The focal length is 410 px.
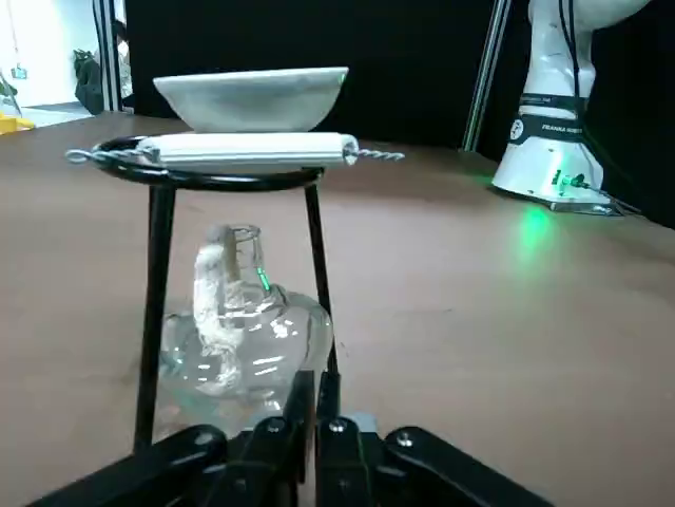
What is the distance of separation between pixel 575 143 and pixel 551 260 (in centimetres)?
36.6

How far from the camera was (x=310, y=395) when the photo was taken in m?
0.140

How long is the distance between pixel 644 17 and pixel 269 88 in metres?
0.904

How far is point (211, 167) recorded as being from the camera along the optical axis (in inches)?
4.95

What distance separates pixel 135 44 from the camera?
1166 mm

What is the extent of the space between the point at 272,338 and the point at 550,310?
0.914 ft

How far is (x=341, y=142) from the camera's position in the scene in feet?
0.452

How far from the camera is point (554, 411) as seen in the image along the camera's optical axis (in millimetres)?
229

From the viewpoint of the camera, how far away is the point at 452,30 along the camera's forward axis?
4.120ft

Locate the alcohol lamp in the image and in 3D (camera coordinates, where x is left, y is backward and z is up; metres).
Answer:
(244, 343), at (0.036, -0.155, -0.032)

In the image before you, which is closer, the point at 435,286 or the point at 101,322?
the point at 101,322

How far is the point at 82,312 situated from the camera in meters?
0.264

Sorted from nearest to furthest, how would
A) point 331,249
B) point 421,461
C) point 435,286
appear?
1. point 421,461
2. point 435,286
3. point 331,249

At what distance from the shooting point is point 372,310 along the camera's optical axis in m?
0.312

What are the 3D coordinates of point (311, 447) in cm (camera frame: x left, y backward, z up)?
(1.1, -16.4, -7.5)

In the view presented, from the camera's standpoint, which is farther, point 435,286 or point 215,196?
point 215,196

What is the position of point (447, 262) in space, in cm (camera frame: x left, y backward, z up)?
(-11.1, -42.1, -0.3)

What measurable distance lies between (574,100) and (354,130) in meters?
0.744
